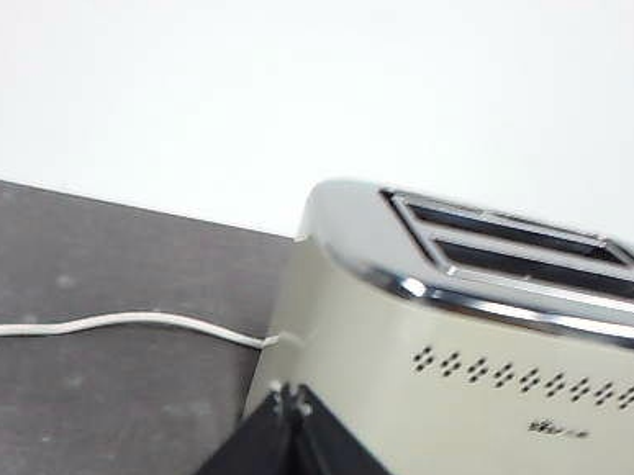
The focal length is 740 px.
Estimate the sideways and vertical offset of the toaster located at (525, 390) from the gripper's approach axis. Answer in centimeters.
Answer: 10.8 centimeters right; 10.6 centimeters down.
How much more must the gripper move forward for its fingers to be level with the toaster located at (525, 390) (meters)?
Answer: About 0.188 meters.
